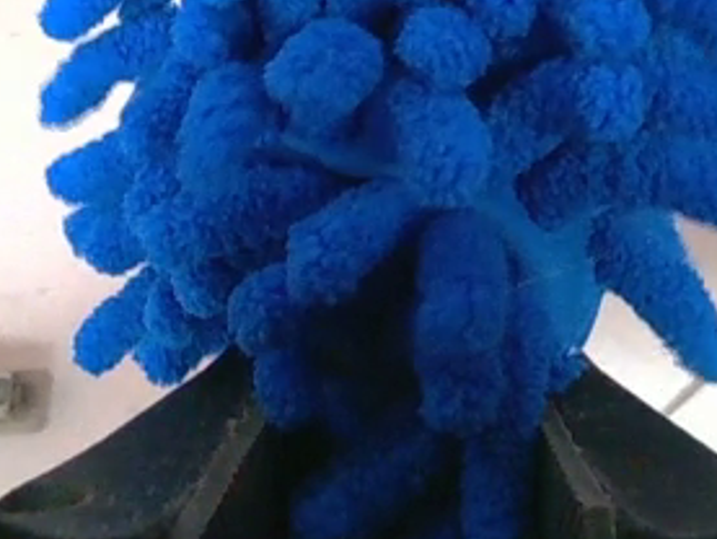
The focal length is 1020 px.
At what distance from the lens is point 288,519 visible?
0.343ft

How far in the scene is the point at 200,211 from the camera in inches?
4.07

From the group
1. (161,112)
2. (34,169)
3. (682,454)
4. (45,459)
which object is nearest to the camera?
(682,454)

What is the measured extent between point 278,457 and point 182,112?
36mm

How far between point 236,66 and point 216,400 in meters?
0.033

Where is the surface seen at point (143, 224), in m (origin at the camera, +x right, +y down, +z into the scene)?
(-0.022, -0.005, 0.106)

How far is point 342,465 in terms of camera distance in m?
0.108

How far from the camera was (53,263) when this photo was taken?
0.571 metres

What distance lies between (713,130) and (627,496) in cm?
4.2

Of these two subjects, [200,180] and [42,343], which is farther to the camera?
[42,343]

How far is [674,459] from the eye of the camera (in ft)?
0.276

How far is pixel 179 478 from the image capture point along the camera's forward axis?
0.270 feet

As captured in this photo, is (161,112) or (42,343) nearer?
(161,112)

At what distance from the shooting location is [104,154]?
0.115 m

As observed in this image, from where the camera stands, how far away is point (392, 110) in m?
0.098

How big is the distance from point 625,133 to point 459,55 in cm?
1.8

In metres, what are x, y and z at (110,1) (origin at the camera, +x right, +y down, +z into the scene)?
(-0.028, -0.030, 0.112)

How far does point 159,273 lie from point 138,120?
0.060 feet

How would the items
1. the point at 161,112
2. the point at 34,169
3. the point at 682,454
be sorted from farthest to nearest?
the point at 34,169
the point at 161,112
the point at 682,454

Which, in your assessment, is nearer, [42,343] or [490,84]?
[490,84]

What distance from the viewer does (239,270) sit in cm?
10.9

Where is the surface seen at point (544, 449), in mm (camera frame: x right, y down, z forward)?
(16, 16, 90)
